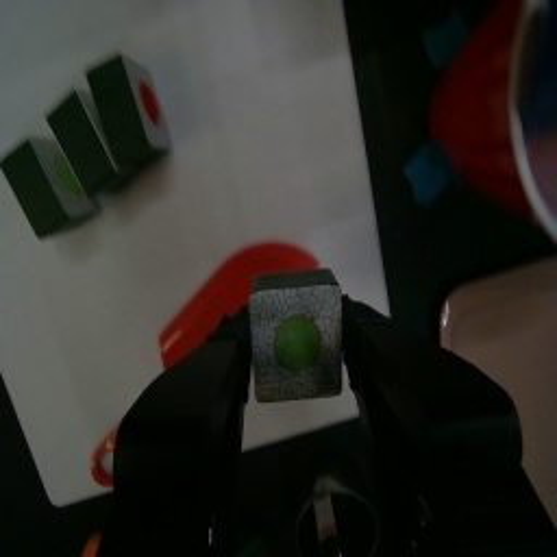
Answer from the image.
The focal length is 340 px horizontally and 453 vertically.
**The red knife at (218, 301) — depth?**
The range from the camera to the red knife at (218, 301) is 222 millimeters.

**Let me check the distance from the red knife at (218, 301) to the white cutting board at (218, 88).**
The direct distance between the red knife at (218, 301) and the white cutting board at (218, 88) works out to 98 millimeters.

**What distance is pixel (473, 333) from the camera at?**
From where the picture was taken, pixel (473, 333) is about 228 millimeters away.

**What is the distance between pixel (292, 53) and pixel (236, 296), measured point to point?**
The Euclidean distance from pixel (292, 53) to pixel (236, 296) measures 115 millimeters.

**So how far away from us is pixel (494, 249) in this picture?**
Seen from the camera, pixel (494, 249) lies at a depth of 218 millimeters.

